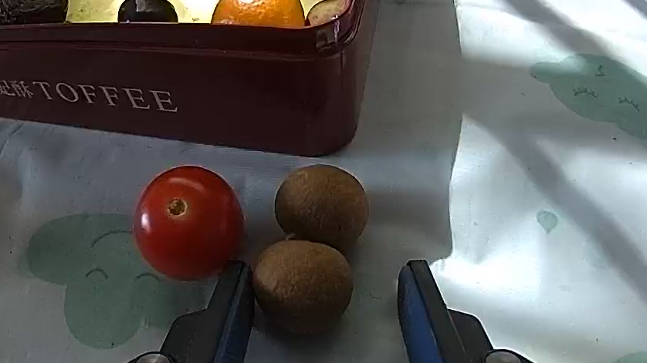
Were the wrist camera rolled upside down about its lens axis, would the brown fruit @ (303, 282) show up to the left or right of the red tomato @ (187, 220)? Left.
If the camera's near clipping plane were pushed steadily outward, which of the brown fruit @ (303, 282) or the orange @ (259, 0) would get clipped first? The brown fruit.
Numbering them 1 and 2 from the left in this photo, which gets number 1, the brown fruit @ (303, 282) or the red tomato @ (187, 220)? The red tomato.
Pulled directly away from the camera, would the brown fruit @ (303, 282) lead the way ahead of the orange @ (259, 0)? No.
